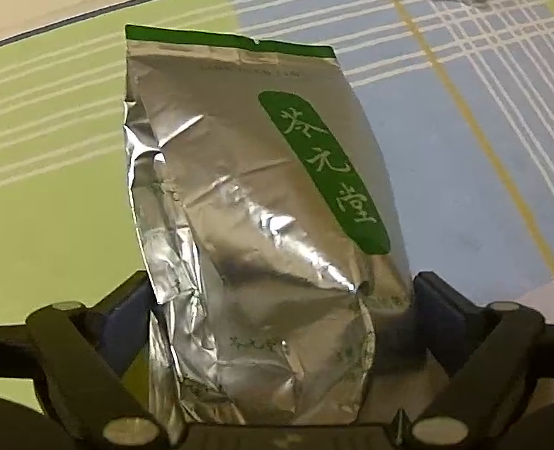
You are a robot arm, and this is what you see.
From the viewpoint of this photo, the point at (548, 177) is 181 mm away.
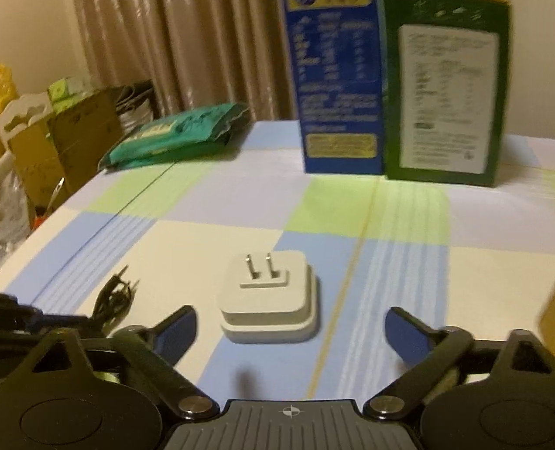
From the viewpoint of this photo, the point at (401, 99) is 280 mm away.
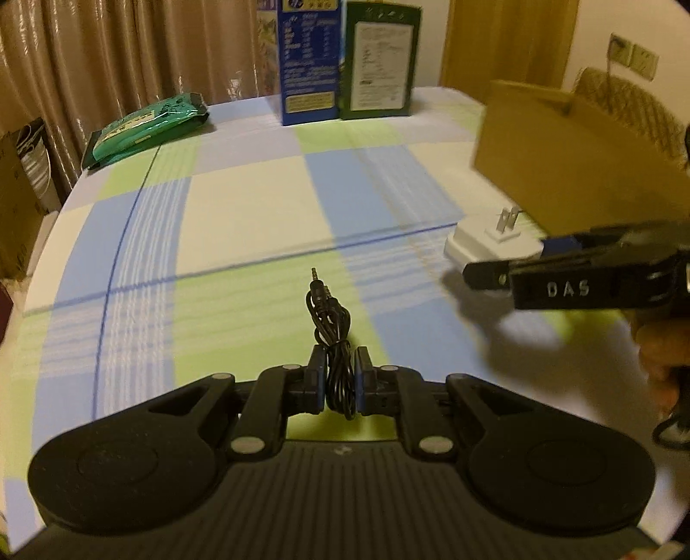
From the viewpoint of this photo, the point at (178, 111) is 404 mm away.
